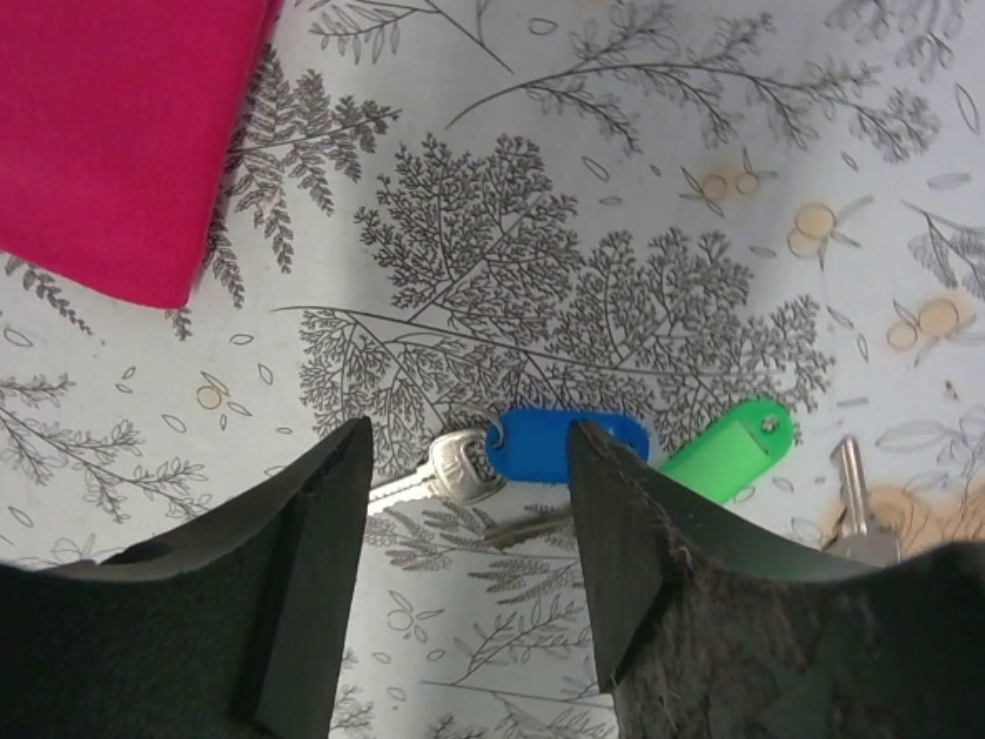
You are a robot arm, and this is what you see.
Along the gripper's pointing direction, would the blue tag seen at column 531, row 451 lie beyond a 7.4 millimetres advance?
yes
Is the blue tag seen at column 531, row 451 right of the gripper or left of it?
right
